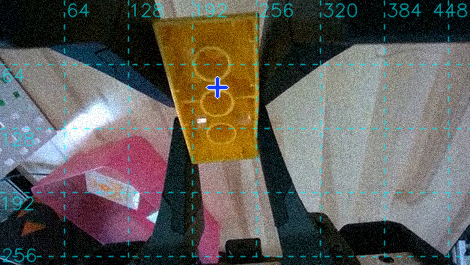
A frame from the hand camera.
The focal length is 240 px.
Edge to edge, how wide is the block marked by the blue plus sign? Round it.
3 centimetres
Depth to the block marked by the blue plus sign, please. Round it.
9 centimetres
